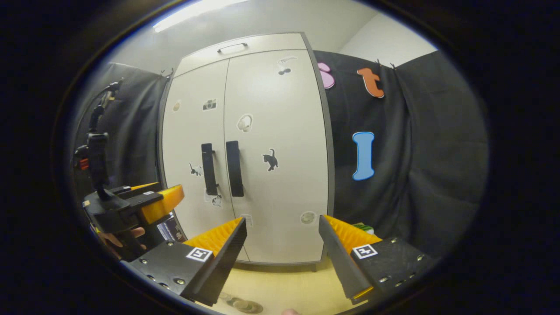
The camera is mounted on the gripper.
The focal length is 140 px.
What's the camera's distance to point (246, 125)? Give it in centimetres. 32.4
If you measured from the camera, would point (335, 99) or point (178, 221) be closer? point (178, 221)
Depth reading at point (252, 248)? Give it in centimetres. 35.9
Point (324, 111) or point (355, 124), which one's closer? point (324, 111)
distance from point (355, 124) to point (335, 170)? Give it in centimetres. 30.3
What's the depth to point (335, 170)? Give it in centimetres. 69.4
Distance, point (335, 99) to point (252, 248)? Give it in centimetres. 84.2
